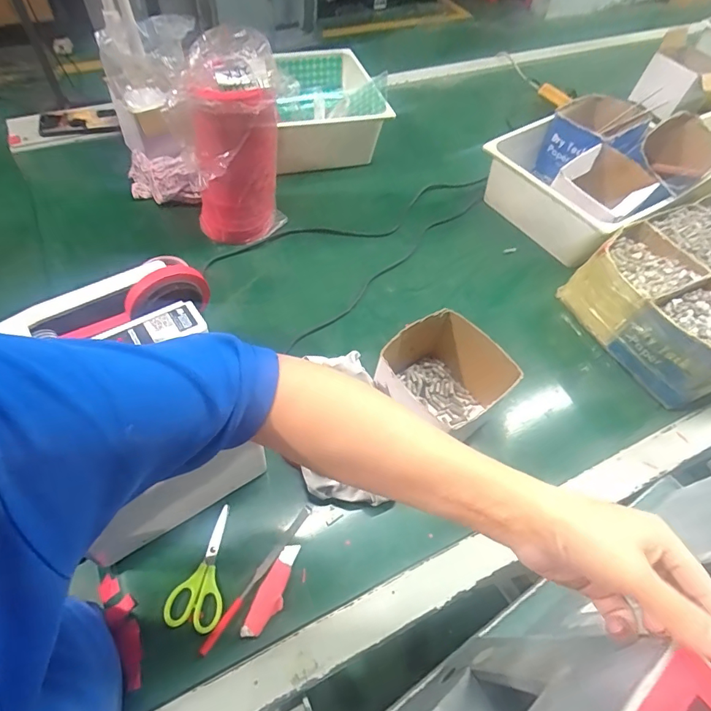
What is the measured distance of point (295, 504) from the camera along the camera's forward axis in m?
0.541

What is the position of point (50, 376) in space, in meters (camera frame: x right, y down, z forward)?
(-0.140, 0.010, 0.199)

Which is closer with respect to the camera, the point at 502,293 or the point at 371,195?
the point at 502,293

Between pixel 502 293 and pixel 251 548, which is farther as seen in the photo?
pixel 502 293

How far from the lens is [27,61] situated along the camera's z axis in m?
1.979

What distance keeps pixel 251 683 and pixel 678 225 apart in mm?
892

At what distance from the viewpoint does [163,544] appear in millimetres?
503

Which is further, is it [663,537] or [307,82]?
[307,82]

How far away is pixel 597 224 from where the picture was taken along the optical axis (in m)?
0.769

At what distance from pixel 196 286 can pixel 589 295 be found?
0.614 metres

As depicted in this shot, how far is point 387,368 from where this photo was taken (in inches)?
21.22

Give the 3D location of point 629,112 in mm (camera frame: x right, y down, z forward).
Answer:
(547, -488, 924)

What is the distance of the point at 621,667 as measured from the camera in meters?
0.246

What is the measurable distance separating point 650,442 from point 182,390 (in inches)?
25.95

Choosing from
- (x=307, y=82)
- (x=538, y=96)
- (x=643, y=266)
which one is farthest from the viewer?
(x=538, y=96)

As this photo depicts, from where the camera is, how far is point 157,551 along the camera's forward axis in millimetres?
499

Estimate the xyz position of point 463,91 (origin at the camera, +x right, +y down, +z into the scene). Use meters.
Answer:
(0.306, -0.755, 1.291)

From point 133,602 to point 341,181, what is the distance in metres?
0.798

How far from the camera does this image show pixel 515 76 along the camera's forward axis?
1301 millimetres

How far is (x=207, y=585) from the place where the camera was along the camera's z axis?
0.485 m

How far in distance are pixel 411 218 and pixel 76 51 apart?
215.5cm

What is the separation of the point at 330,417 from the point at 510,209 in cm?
76.3

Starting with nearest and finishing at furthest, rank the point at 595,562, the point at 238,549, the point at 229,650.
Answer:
the point at 595,562 < the point at 229,650 < the point at 238,549
